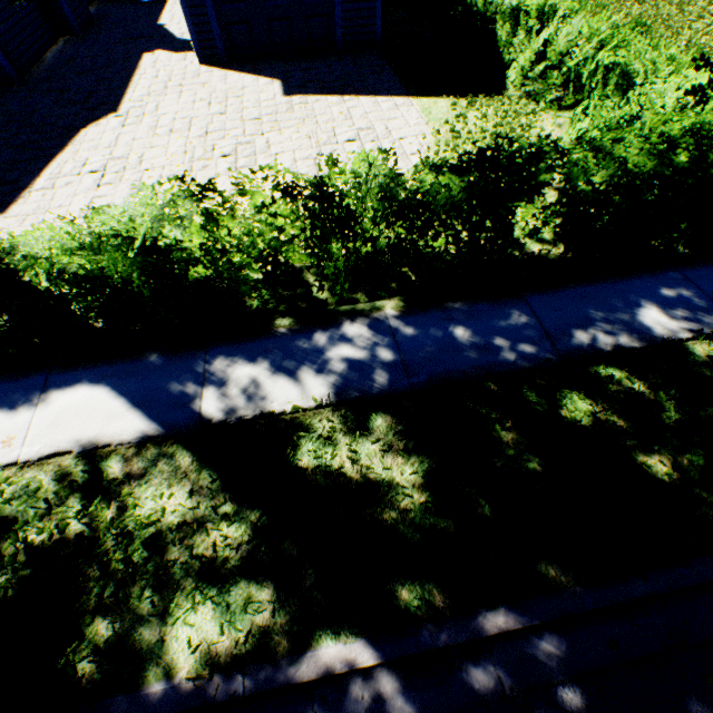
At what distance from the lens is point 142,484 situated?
3.35m

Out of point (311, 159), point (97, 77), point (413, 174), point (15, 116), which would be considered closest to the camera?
point (413, 174)

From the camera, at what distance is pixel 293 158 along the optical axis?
6941 mm

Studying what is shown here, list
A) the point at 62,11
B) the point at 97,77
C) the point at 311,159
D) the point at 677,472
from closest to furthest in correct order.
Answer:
the point at 677,472
the point at 311,159
the point at 97,77
the point at 62,11

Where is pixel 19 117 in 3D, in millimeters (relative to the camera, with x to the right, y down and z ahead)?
(-7947, -5635, 8406)

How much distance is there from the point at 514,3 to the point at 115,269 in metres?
10.1

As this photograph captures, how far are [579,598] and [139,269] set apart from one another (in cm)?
488

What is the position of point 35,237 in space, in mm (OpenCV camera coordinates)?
(-3310, -1222, 3672)

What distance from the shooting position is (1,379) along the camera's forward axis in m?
4.08

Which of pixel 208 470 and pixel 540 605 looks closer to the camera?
pixel 540 605

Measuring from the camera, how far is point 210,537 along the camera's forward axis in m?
3.04

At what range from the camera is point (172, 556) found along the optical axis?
2998 millimetres

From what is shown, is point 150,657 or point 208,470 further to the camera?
point 208,470

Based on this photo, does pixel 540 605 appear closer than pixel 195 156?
Yes

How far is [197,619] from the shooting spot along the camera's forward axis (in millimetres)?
2746

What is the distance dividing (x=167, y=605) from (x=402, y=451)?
2.29m

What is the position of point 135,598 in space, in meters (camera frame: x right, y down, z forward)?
(-1.72, 1.89, 2.78)

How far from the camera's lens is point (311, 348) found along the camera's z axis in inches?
166

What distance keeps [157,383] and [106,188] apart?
482 cm

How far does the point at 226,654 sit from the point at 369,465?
5.75 feet

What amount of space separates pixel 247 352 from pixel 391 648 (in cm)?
311

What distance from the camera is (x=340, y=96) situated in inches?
338

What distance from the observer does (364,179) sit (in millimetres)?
3666
